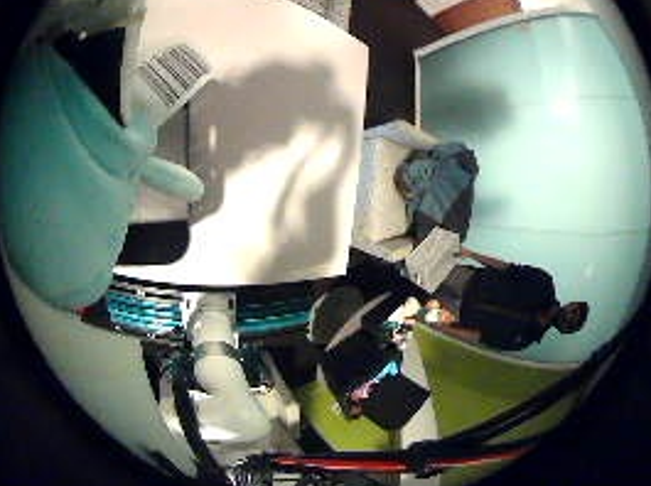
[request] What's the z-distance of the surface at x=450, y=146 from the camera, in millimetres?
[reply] 1016 millimetres.
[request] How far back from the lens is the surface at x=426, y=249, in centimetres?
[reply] 105.4 centimetres.
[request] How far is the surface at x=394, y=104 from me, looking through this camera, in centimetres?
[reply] 156.4 centimetres.
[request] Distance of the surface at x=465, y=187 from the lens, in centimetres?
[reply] 103.6 centimetres.
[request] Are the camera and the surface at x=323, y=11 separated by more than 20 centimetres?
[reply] Yes.
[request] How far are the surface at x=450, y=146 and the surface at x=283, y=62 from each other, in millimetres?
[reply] 1264 millimetres.
